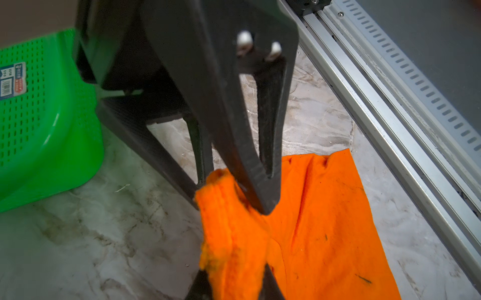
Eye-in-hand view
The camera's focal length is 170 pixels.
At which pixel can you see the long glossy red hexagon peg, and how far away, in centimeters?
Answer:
No long glossy red hexagon peg visible.
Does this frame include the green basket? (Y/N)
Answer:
Y.
